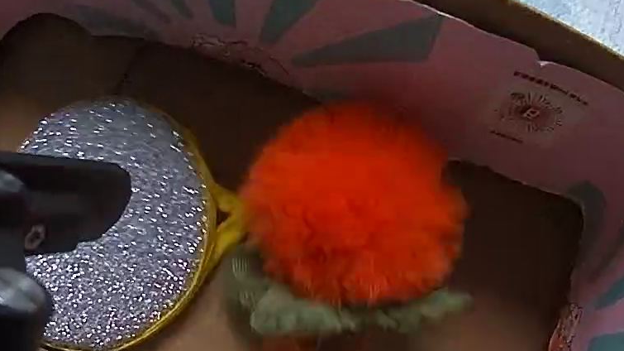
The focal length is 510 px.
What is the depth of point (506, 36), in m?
0.120
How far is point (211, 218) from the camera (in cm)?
19.9
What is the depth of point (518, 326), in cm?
18.6
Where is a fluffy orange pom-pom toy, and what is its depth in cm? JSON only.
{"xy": [356, 217], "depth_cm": 14.8}
